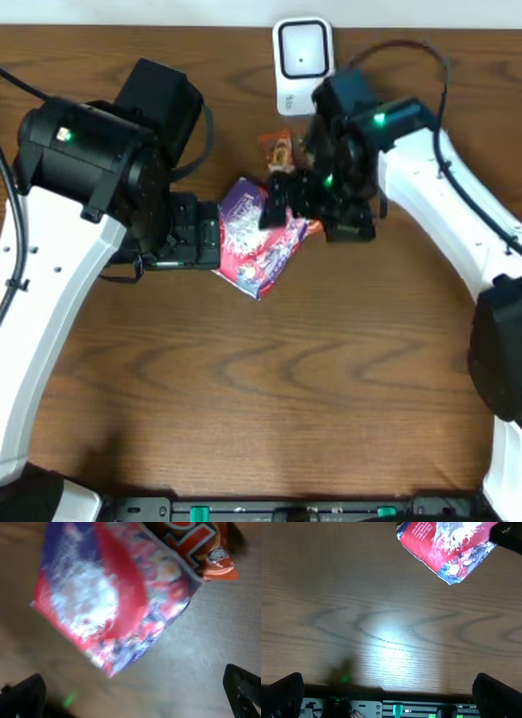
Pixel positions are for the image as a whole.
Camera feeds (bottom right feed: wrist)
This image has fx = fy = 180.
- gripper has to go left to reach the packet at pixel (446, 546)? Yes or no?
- no
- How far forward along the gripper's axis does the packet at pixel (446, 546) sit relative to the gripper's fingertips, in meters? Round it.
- 0.20 m from the fingertips.
